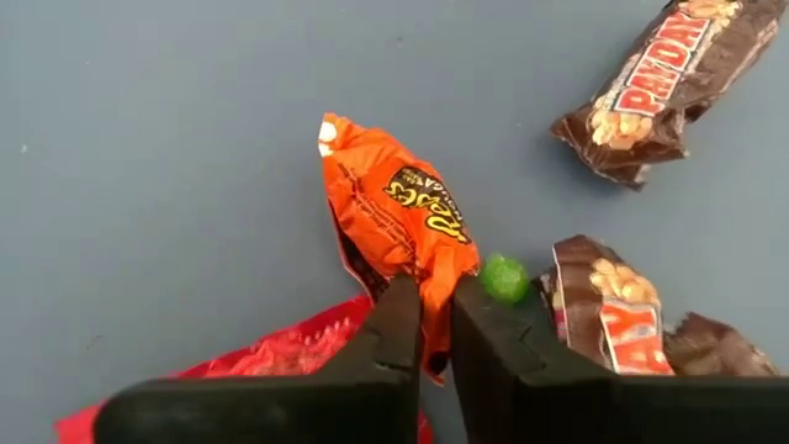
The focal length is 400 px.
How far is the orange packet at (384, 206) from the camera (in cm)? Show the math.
True span ≈ 6.1 cm
Edge pixels: (332, 113), (448, 320)
Span in the image = sqrt((448 - 332)^2 + (320 - 113)^2) = 237 px
Depth = focal length * true span / span in the image = 400 * 6.1 / 237 = 10.3 cm
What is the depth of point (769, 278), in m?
0.142
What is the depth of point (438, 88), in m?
0.145
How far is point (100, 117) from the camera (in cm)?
12.3
